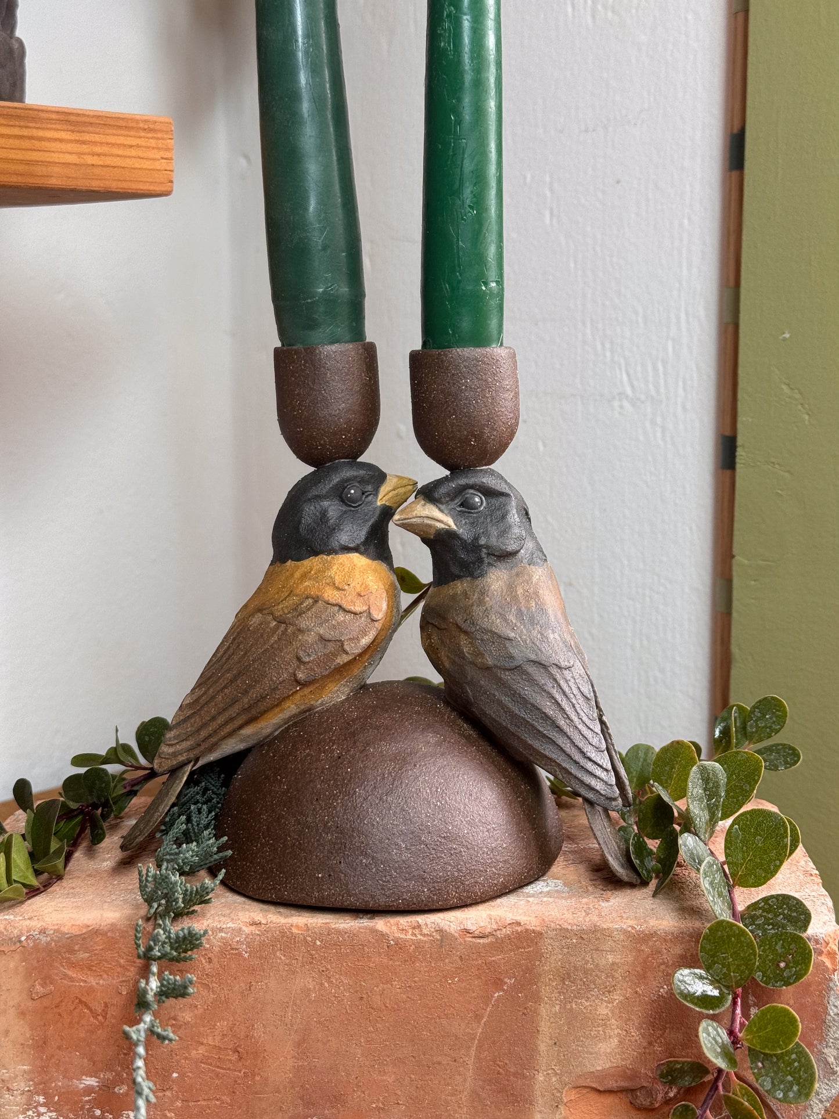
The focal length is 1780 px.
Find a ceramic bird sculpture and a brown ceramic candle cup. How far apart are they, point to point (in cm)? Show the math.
Ceramic bird sculpture: at (515, 643), depth ≈ 49.5 cm
Brown ceramic candle cup: at (327, 399), depth ≈ 51.6 cm
Offset across the image ≈ 8.8 cm
Depth offset = 51.6 - 49.5 = 2.1 cm
Straight-line distance = sqrt(offset across the image^2 + depth offset^2) = sqrt(8.8^2 + 2.1^2) = 9.0 cm
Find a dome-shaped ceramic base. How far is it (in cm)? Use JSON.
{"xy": [386, 809], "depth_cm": 48.3}
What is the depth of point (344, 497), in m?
0.51
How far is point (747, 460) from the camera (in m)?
0.61
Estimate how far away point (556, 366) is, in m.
0.65
